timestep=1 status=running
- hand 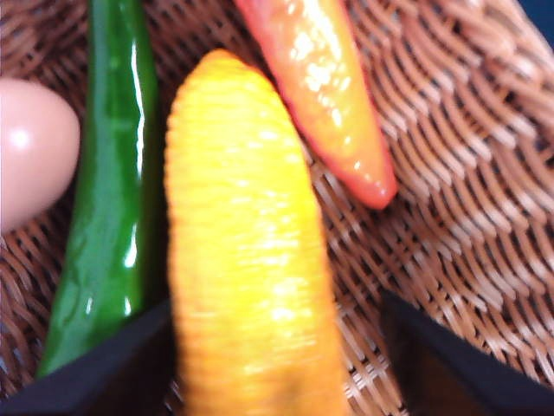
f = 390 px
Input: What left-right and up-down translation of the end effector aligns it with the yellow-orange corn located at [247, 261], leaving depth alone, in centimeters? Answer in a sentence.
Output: The sideways and vertical offset from the gripper's axis to the yellow-orange corn located at [247, 261] is 1.0 centimeters to the left and 2.4 centimeters up.
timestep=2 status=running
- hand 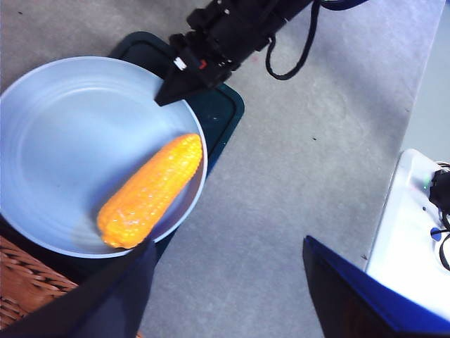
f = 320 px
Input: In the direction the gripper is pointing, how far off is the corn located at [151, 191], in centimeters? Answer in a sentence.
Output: The corn located at [151, 191] lies ahead of the gripper tips, along the gripper axis, by 16.7 centimeters.
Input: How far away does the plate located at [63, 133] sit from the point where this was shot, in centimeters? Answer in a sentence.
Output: The camera sees the plate located at [63, 133] at a depth of 32.5 centimeters.
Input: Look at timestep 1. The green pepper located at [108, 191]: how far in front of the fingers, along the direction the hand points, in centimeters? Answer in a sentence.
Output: The green pepper located at [108, 191] lies ahead of the gripper tips, along the gripper axis, by 0.8 centimeters.
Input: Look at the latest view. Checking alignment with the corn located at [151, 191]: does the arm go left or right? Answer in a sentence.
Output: To reach the corn located at [151, 191], the hand has to go left.
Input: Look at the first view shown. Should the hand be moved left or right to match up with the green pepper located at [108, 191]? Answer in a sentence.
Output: Relative to the gripper, the green pepper located at [108, 191] is on the left.
